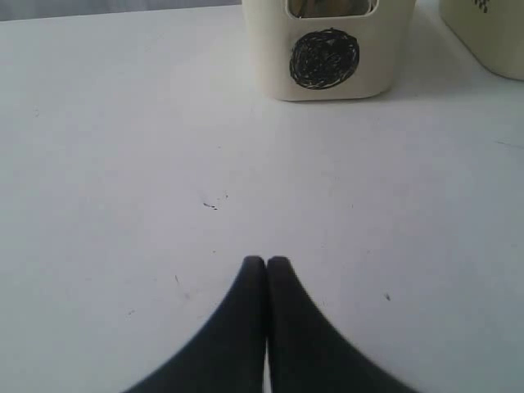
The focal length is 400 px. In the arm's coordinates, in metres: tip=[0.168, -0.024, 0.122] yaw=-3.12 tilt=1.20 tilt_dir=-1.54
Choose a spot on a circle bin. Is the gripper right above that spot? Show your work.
Circle bin: pixel (327, 57)
Where the gripper would land: below the image
Offset right in the image ≈ 0.057 m
Offset up in the image ≈ 0.274 m
Image right, in the arm's axes = (cos(yaw), sin(yaw)) = (cos(-3.12), sin(-3.12)) = (-1.000, -0.022)
Image up, in the arm's axes = (-sin(yaw), cos(yaw)) = (0.022, -1.000)
Move = offset right · image right + offset up · image up = 0.057 · (-1.000, -0.022) + 0.274 · (0.022, -1.000) = (-0.051, -0.275) m
New position = tip + move = (0.168, -0.024) + (-0.051, -0.275) = (0.117, -0.299) m
Length of the move = √((-0.051)² + (-0.275)²) = 0.280 m
Lined up (within 0.02 m)? 0.280 ≥ 0.02, so no
